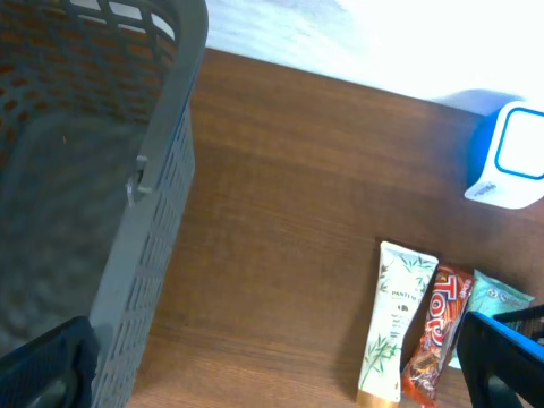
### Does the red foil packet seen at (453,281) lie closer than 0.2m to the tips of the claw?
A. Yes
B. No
B. No

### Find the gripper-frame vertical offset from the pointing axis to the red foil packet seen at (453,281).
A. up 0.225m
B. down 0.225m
B. down 0.225m

